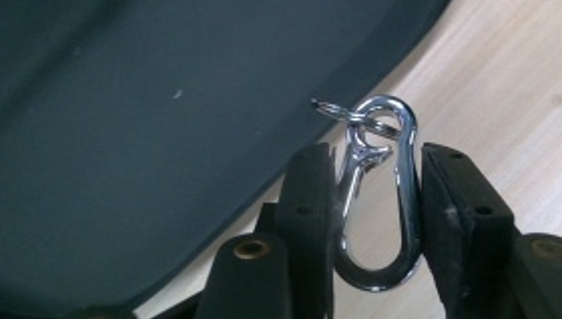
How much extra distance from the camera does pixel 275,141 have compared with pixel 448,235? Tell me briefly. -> Roughly 12.6 centimeters.
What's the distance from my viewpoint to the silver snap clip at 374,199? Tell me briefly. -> Looks like 20.4 centimeters.
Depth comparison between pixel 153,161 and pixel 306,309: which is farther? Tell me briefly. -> Looks like pixel 153,161.
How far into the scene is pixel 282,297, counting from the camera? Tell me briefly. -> Its depth is about 6.1 centimeters.
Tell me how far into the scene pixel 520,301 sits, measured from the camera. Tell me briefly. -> It's roughly 6.4 centimeters from the lens.
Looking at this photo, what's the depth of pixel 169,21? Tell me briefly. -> It's 20.4 centimeters away.
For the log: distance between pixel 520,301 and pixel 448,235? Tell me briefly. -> That's roughly 1.7 centimeters.
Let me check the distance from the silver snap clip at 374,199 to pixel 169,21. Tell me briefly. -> The distance is about 12.5 centimeters.
